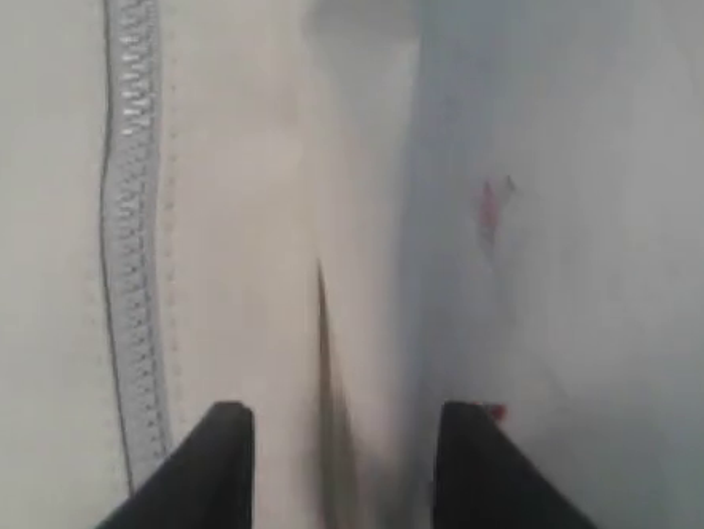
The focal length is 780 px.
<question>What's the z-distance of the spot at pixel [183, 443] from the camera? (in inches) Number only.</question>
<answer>4</answer>
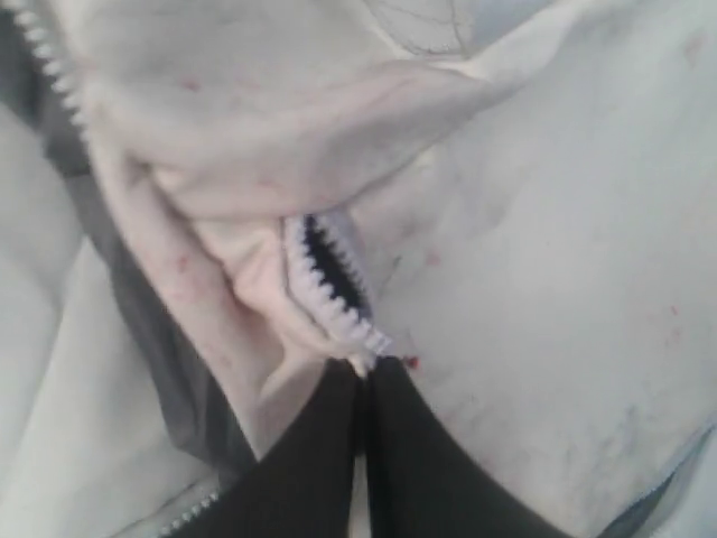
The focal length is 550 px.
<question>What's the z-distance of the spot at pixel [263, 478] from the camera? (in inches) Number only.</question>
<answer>3</answer>
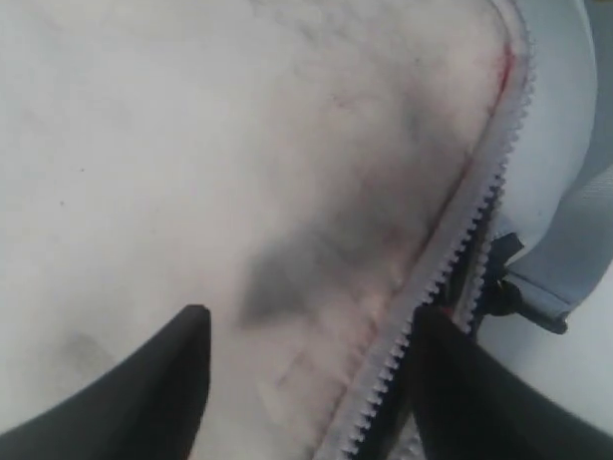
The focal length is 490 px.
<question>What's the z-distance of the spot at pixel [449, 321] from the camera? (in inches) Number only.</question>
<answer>4</answer>
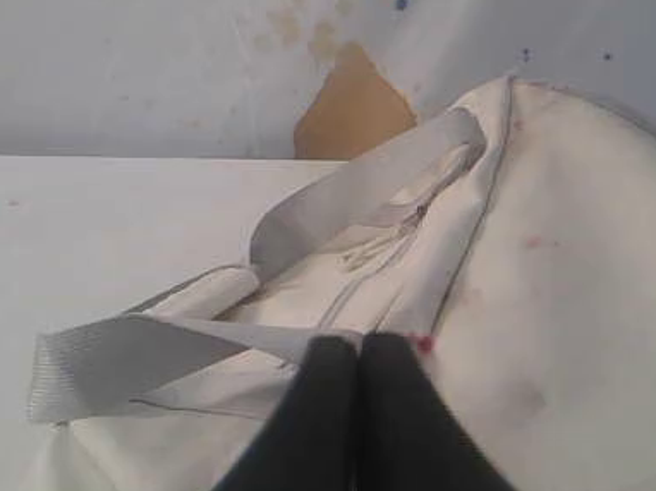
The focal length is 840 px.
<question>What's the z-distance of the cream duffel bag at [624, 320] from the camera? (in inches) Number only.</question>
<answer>14</answer>
